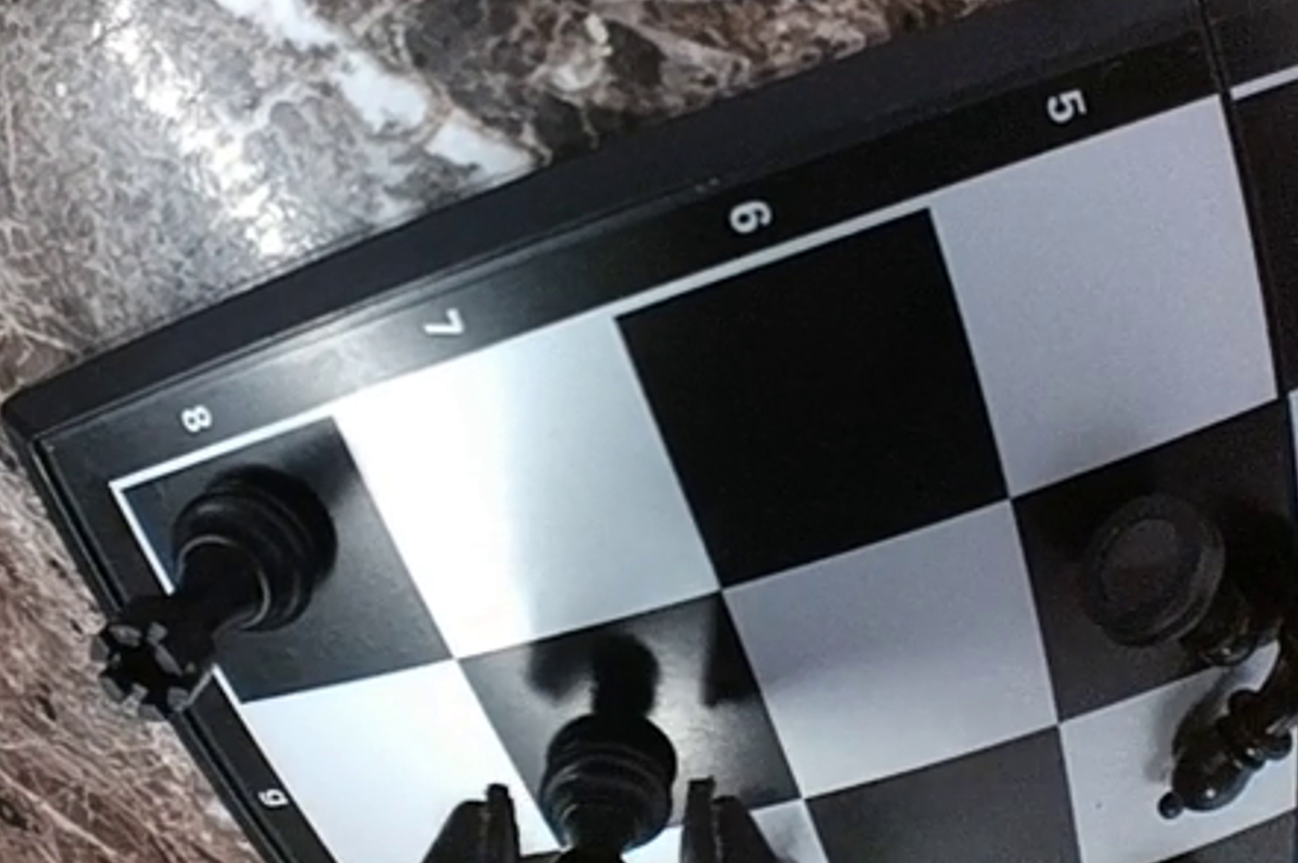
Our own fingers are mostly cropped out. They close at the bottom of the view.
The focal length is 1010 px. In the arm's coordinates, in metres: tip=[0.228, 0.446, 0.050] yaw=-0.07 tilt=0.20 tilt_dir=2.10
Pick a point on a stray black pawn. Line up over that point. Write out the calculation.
Stray black pawn: pixel (606, 791)
Going straight down, the gripper lands at: (602, 816)
Offset right in the image ≈ 0.000 m
Offset up in the image ≈ -0.002 m
Image right, in the arm's axes = (cos(yaw), sin(yaw)) = (cos(-0.07), sin(-0.07)) = (0.998, -0.070)
Image up, in the arm's axes = (-sin(yaw), cos(yaw)) = (0.070, 0.998)
Move = offset right × image right + offset up × image up = 0.000 × (0.998, -0.070) + (-0.002) × (0.070, 0.998) = (0.000, -0.002) m
New position = tip + move = (0.228, 0.446) + (0.000, -0.002) = (0.228, 0.444) m
Length of the move = √(0.000² + (-0.002)²) = 0.002 m
Lined up to begin with (within 0.02 m)? 0.002 < 0.02, so yes
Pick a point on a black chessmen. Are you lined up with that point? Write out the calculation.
Black chessmen: pixel (254, 547)
Going straight down, the gripper lands at: (602, 816)
Offset right in the image ≈ -0.038 m
Offset up in the image ≈ 0.025 m
Image right, in the arm's axes = (cos(yaw), sin(yaw)) = (cos(-0.07), sin(-0.07)) = (0.998, -0.070)
Image up, in the arm's axes = (-sin(yaw), cos(yaw)) = (0.070, 0.998)
Move = offset right × image right + offset up × image up = -0.038 × (0.998, -0.070) + 0.025 × (0.070, 0.998) = (-0.036, 0.028) m
New position = tip + move = (0.228, 0.446) + (-0.036, 0.028) = (0.192, 0.474) m
Length of the move = √((-0.036)² + 0.028²) = 0.046 m
Lined up (within 0.02 m)? 0.046 ≥ 0.02, so no
